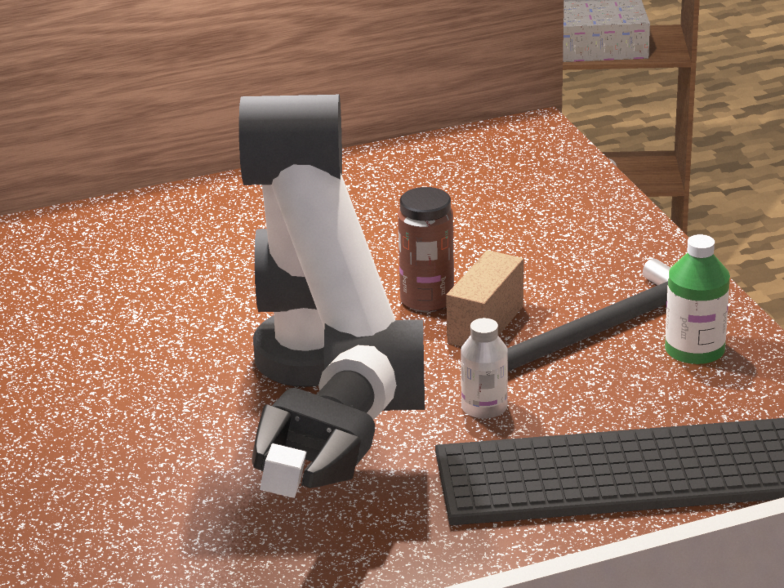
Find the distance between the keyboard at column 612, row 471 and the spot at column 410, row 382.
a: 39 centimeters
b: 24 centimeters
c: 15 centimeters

b

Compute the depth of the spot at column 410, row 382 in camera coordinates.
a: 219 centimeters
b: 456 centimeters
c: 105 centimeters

a

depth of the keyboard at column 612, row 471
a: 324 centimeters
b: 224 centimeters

b

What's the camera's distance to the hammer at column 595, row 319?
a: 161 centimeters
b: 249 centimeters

b

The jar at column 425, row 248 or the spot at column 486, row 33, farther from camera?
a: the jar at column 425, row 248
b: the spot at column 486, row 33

b

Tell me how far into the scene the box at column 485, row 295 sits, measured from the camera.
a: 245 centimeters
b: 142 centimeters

a

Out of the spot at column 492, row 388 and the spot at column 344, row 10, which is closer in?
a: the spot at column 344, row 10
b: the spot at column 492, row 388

b

